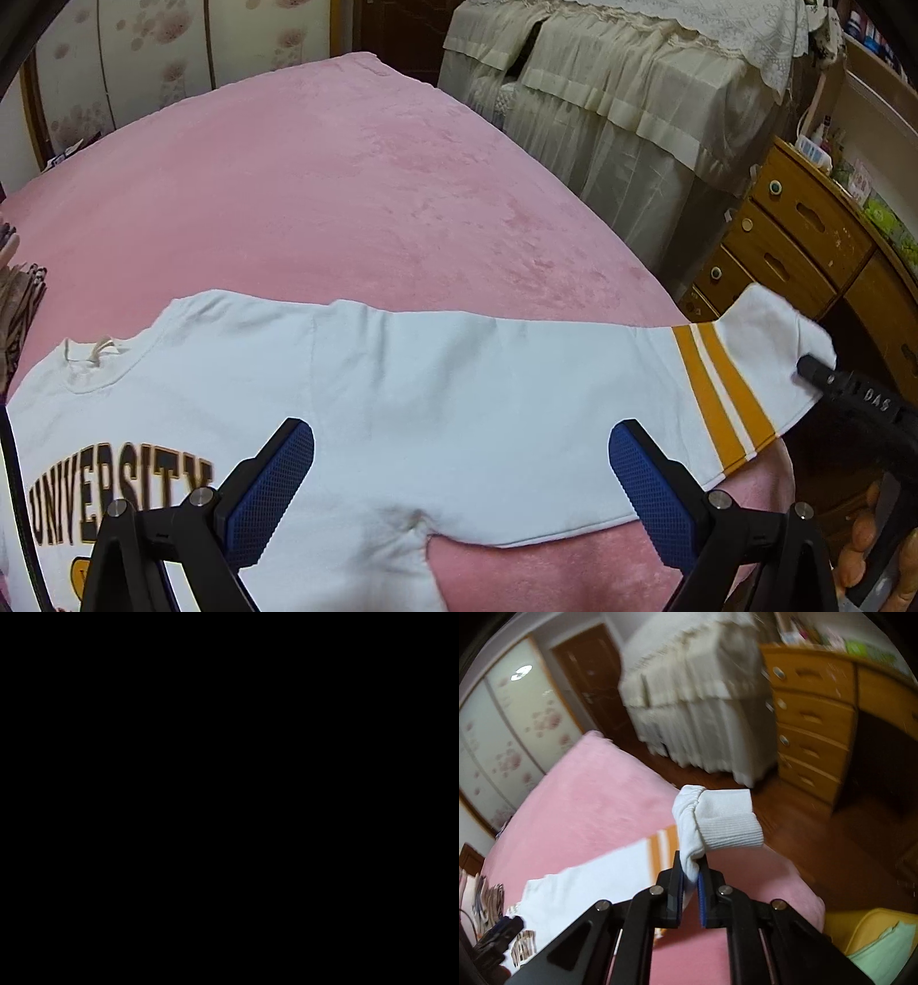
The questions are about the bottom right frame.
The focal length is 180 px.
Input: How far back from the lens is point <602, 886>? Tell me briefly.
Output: By my estimate, point <602, 886> is 221 mm from the camera.
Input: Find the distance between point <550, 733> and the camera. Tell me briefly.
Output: Point <550, 733> is at a depth of 1452 mm.
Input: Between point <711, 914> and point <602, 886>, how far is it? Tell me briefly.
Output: Point <602, 886> and point <711, 914> sit about 219 mm from each other.
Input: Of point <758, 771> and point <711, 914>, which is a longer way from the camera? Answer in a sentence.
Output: Comparing point <711, 914> and point <758, 771>, the more distant object is point <758, 771>.
